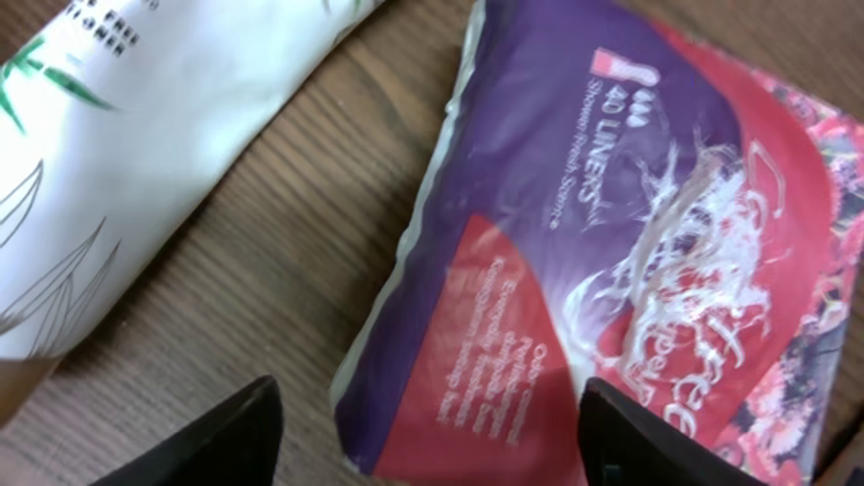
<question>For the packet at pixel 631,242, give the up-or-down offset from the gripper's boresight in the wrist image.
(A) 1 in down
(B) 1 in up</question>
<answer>(B) 1 in up</answer>
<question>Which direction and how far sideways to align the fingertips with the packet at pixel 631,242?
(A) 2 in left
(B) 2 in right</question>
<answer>(B) 2 in right</answer>
